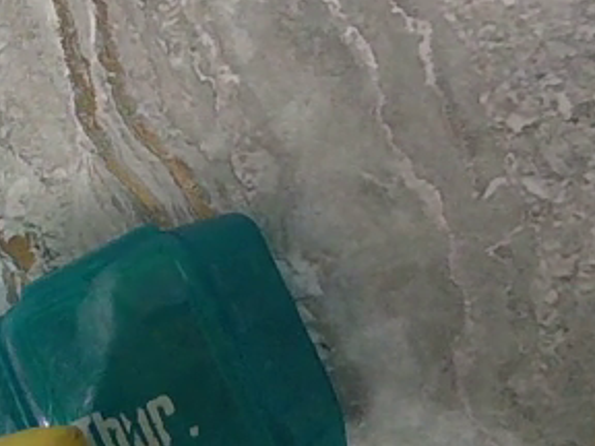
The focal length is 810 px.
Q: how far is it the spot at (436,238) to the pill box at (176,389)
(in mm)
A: 37 mm
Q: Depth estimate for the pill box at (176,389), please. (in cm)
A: 9.0 cm
